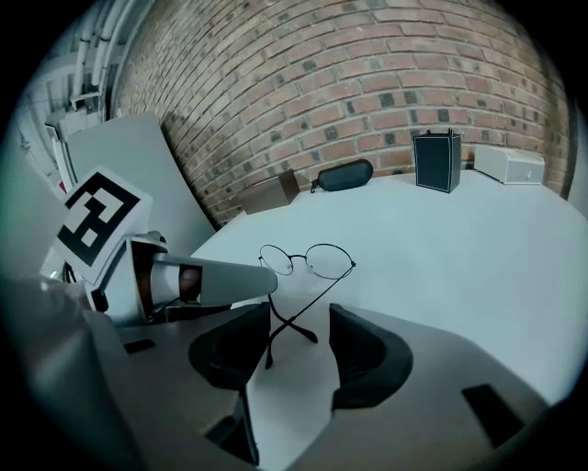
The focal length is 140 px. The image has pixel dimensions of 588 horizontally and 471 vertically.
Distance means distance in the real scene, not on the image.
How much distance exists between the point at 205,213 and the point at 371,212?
38.35 inches

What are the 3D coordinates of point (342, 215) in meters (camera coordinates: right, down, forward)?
(0.097, -0.046, 0.283)

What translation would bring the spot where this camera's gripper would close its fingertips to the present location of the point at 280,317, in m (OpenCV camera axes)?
(-0.012, 0.043, 0.046)

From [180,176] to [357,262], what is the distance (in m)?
0.899

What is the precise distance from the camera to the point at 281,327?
0.143m

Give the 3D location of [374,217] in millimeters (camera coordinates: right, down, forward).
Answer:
(147, -37, 240)

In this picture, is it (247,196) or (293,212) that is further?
(247,196)

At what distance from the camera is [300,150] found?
44.0cm

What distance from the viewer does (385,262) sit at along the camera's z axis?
0.521 ft

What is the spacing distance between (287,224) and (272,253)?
0.101m

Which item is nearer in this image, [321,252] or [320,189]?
[321,252]

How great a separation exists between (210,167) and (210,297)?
0.754m

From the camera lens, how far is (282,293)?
7.14 inches

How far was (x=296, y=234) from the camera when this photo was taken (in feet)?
0.952

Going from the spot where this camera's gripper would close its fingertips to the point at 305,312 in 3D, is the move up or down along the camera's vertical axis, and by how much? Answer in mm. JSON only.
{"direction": "down", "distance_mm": 34}

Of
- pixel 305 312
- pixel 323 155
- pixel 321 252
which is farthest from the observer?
pixel 323 155

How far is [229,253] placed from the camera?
1.077 feet

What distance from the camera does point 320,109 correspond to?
0.339m

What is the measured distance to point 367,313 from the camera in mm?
129

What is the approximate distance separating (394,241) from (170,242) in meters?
0.842

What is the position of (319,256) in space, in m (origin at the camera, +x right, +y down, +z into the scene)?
(0.036, 0.030, 0.215)

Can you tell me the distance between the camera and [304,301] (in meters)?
0.161

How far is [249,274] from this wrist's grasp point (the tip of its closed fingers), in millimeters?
40

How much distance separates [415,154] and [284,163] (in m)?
0.419

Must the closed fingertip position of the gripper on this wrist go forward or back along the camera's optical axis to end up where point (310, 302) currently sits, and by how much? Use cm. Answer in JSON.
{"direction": "forward", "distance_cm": 5.0}

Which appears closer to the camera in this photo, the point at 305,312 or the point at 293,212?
the point at 305,312

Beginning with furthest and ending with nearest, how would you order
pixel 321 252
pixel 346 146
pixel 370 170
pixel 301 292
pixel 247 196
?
pixel 247 196
pixel 346 146
pixel 370 170
pixel 321 252
pixel 301 292
